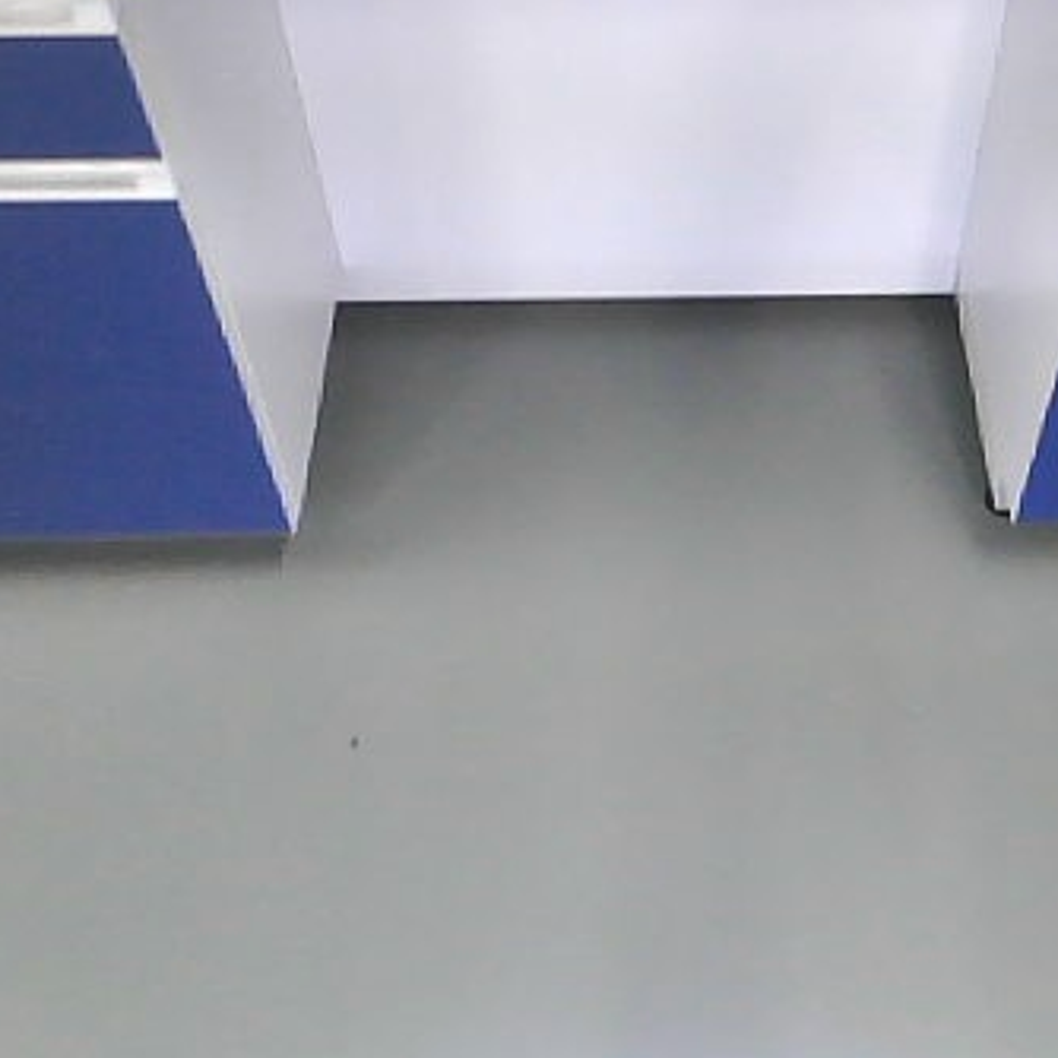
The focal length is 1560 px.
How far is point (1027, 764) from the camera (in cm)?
140.0
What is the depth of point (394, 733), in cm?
142.2
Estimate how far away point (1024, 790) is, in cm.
138.0
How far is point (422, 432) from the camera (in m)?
1.640
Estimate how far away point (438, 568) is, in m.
1.525
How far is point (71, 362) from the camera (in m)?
1.245
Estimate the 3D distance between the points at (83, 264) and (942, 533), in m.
0.830
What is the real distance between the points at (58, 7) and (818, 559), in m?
0.849
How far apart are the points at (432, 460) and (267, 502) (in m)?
0.252
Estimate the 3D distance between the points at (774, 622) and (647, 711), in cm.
15.2
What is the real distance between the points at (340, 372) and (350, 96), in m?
0.328
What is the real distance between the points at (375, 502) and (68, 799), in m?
0.393
